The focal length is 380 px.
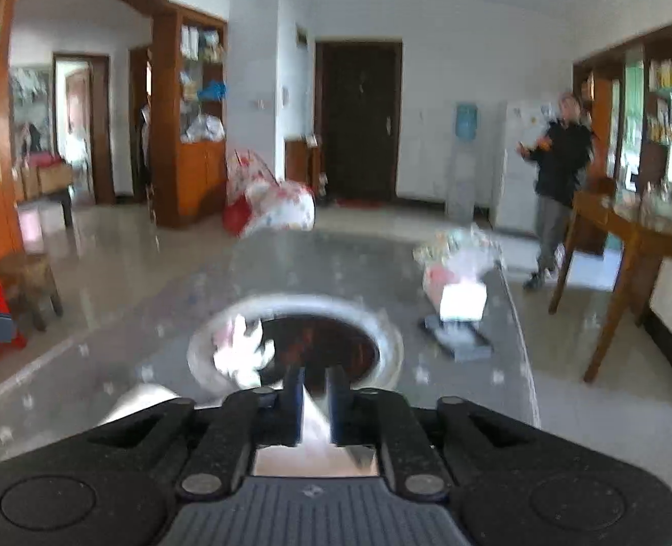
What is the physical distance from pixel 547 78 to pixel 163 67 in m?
3.995

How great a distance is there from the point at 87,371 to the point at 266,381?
265mm

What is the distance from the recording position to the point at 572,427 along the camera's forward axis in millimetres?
1225

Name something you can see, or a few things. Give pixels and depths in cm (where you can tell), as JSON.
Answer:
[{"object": "tissue box", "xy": [461, 296], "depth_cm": 63.2}, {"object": "pale garment", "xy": [313, 423]}, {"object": "table", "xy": [119, 352], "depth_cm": 49.9}]

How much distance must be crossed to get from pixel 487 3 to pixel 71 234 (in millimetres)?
5214

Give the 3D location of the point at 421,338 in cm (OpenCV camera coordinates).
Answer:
(13.7, 10.4, 58.8)

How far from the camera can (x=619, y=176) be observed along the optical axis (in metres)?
2.995

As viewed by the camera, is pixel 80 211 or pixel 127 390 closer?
pixel 127 390

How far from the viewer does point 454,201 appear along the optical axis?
4.157m

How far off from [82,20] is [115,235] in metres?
2.675

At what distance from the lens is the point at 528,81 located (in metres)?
3.470

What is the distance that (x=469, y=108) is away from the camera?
12.383ft

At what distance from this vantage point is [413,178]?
14.223ft

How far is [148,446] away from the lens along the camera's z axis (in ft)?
0.202

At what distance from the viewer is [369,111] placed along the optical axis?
424.3 centimetres

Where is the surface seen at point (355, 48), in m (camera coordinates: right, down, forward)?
(0.272, -2.679, 3.968)

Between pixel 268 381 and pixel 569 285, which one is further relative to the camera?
pixel 569 285

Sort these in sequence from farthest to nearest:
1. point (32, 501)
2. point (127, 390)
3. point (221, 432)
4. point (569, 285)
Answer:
point (569, 285)
point (127, 390)
point (221, 432)
point (32, 501)
